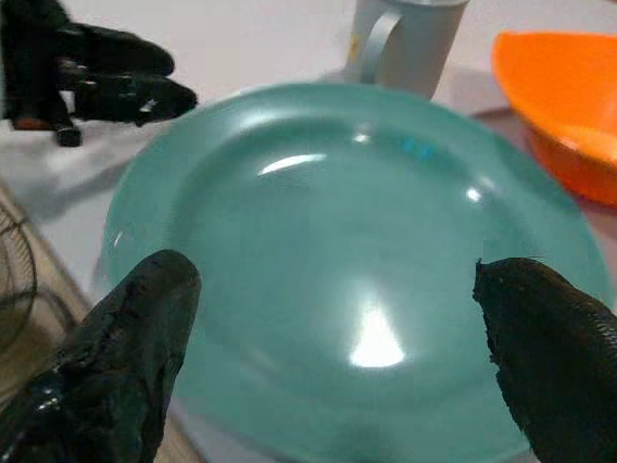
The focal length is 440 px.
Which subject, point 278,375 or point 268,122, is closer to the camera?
point 278,375

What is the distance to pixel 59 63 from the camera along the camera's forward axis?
210 millimetres

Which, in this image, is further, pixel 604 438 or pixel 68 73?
pixel 68 73

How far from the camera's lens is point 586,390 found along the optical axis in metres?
0.06

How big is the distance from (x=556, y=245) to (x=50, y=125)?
0.26m

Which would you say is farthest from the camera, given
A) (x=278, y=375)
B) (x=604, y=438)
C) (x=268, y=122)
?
(x=268, y=122)

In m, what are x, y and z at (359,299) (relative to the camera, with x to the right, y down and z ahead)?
(0.023, 0.031, 0.204)

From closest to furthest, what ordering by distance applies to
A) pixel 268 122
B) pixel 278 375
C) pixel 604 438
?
pixel 604 438, pixel 278 375, pixel 268 122

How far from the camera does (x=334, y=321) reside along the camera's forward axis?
0.20 meters

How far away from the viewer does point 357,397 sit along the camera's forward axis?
0.17 meters

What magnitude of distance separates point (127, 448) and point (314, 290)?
0.14m

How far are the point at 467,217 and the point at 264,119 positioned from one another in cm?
12.6

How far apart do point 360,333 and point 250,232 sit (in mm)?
75

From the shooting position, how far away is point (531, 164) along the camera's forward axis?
0.804ft

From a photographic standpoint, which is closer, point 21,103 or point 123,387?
point 123,387

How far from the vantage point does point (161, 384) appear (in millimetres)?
76

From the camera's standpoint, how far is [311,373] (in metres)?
0.18

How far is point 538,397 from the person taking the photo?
7.7 centimetres

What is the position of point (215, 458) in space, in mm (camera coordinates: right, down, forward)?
(-34, 83, 160)

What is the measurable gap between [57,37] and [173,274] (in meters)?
0.18

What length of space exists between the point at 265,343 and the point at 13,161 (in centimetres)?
18.9

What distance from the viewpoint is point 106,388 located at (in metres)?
0.06

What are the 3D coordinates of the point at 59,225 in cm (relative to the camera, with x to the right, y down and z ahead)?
(-12.7, -0.3, 22.4)
